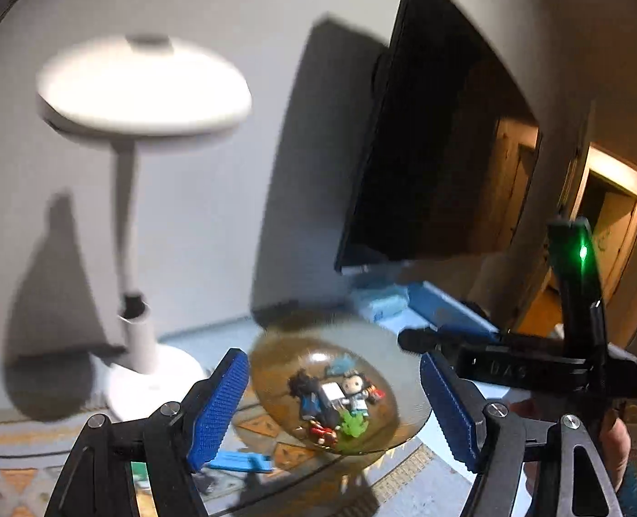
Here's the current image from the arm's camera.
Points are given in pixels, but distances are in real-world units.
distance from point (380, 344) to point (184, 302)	342 millimeters
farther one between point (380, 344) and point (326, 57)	point (380, 344)
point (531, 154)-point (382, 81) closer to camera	point (382, 81)
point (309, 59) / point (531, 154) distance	831 millimeters
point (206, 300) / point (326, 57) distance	435 millimeters
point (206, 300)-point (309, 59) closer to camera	point (309, 59)
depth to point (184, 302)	412 millimeters
